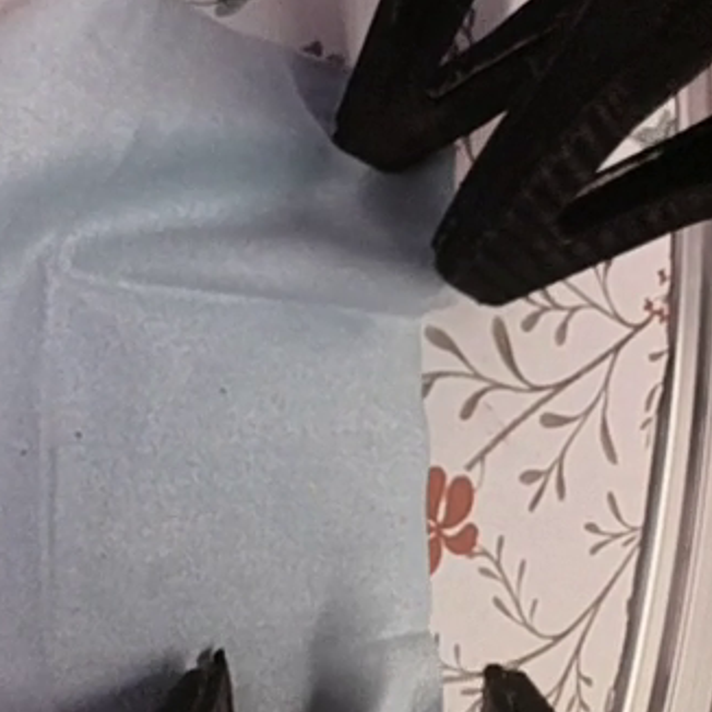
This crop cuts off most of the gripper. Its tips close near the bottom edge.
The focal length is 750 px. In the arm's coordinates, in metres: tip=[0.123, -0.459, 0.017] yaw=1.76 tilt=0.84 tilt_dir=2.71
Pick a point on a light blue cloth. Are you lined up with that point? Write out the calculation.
Light blue cloth: pixel (42, 413)
Going straight down, the gripper lands at: (308, 681)
Offset right in the picture ≈ -0.040 m
Offset up in the picture ≈ 0.039 m
Picture right, in the arm's axes = (cos(yaw), sin(yaw)) = (cos(1.76), sin(1.76)) = (-0.188, 0.982)
Picture up, in the arm's axes = (-sin(yaw), cos(yaw)) = (-0.982, -0.188)
Move = offset right · picture right + offset up · picture up = -0.040 · (-0.188, 0.982) + 0.039 · (-0.982, -0.188) = (-0.031, -0.047) m
New position = tip + move = (0.123, -0.459) + (-0.031, -0.047) = (0.092, -0.506) m
Length of the move = √((-0.031)² + (-0.047)²) = 0.056 m
Lined up (within 0.02 m)? 0.056 ≥ 0.02, so no
